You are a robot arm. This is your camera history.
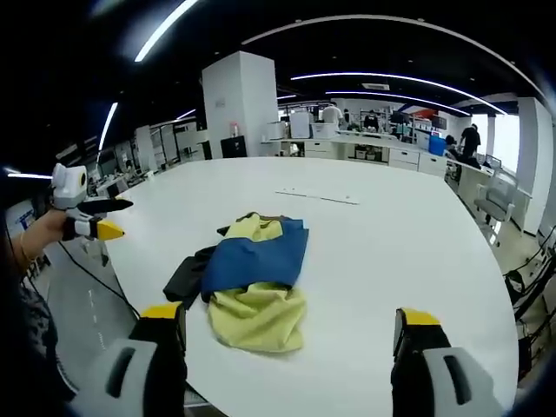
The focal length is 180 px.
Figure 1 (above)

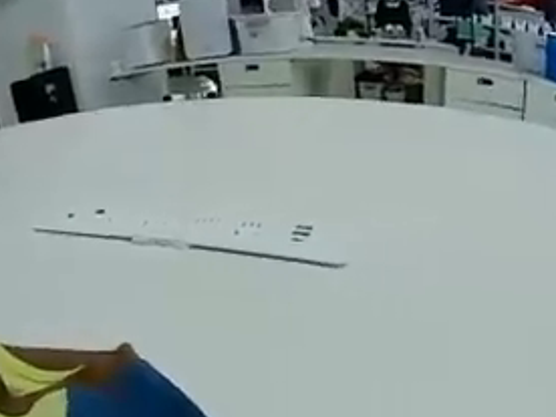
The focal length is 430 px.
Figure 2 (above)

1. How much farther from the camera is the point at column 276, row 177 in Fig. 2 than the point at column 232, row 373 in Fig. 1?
27 cm
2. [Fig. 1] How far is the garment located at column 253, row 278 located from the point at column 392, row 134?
approximately 594 cm
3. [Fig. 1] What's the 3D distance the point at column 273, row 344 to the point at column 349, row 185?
approximately 62 cm
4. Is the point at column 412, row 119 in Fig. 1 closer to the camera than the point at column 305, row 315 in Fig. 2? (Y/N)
N
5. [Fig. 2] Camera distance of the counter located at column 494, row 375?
approximately 18 cm
